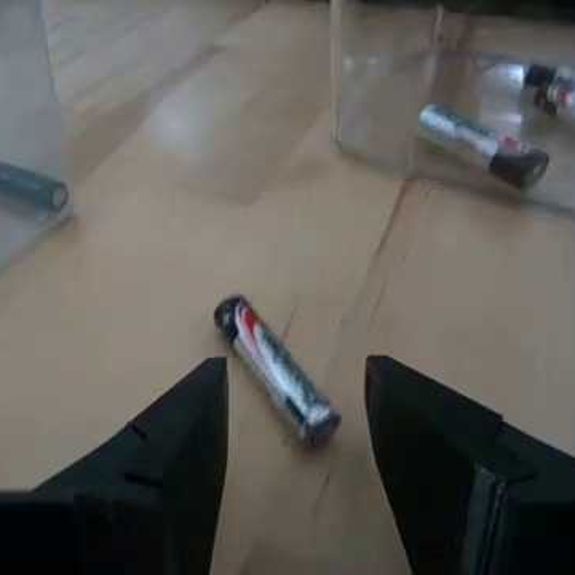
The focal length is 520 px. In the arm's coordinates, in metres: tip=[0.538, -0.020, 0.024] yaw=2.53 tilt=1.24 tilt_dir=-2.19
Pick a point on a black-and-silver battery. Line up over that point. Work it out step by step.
Black-and-silver battery: pixel (305, 406)
Spot straight below the gripper: (287, 411)
Offset right in the image ≈ 0.004 m
Offset up in the image ≈ 0.000 m
Image right, in the arm's axes = (cos(yaw), sin(yaw)) = (cos(2.53), sin(2.53)) = (-0.819, 0.574)
Image up, in the arm's axes = (-sin(yaw), cos(yaw)) = (-0.574, -0.819)
Move = offset right × image right + offset up × image up = 0.004 × (-0.819, 0.574) + 0.000 × (-0.574, -0.819) = (-0.003, 0.002) m
New position = tip + move = (0.538, -0.020) + (-0.003, 0.002) = (0.535, -0.018) m
Length of the move = √((-0.003)² + 0.002²) = 0.004 m
Lined up before the move (within 0.02 m)? 0.004 < 0.02, so yes
